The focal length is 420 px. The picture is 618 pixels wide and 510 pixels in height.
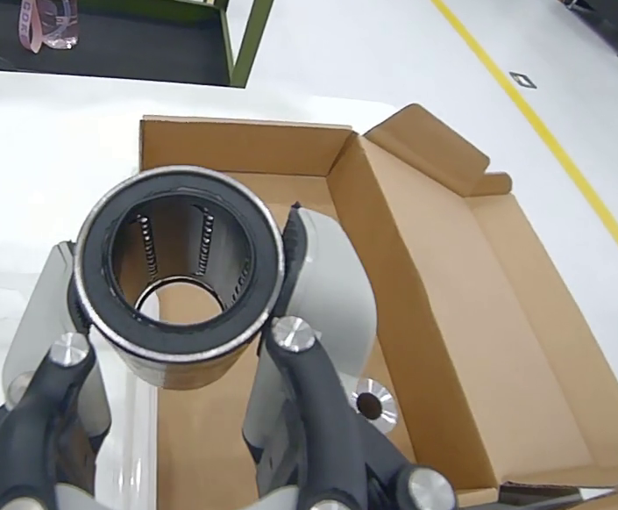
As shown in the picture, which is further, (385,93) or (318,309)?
(385,93)

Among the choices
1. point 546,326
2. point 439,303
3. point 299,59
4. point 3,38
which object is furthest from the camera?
point 299,59

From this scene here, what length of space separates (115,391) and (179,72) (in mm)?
691

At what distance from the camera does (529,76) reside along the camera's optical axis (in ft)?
7.65

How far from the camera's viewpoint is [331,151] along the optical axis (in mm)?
451

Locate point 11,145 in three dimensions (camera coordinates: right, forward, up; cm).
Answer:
(-30.0, 36.7, 11.3)

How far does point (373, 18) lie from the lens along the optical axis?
2151mm

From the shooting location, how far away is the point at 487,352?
1.229 feet

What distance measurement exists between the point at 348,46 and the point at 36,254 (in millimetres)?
1872

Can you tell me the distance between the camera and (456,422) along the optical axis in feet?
1.04

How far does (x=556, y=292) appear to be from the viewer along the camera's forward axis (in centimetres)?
52.3

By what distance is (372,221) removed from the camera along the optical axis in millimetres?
410

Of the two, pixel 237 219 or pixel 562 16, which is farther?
pixel 562 16

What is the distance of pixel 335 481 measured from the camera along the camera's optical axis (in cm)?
6.8

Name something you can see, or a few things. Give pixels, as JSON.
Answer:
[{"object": "bearing", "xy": [179, 275]}]

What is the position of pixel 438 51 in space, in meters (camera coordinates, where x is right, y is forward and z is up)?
(0.612, 2.161, 0.976)

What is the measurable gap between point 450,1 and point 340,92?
4.735 feet

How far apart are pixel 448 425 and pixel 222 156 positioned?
0.976 ft
